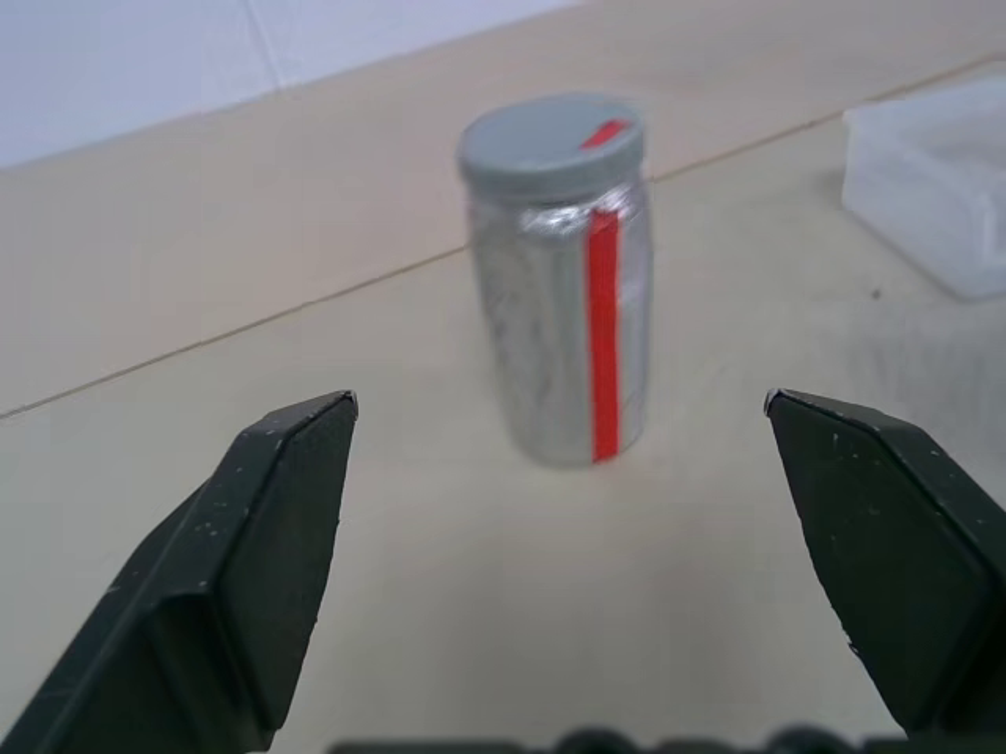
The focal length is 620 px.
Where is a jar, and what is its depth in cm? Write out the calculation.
Position in the image: (558, 314)
Endpoints: (543, 98), (599, 461)
Size in the image = sqrt((599 - 543)^2 + (461 - 98)^2) = 367 px
Physical size: about 11.9 cm
Distance = focal length * physical size / size in the image = 620 * 11.9 / 367 = 20.1 cm
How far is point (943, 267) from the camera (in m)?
0.256
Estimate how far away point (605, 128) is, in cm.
16.7
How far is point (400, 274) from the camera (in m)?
0.323
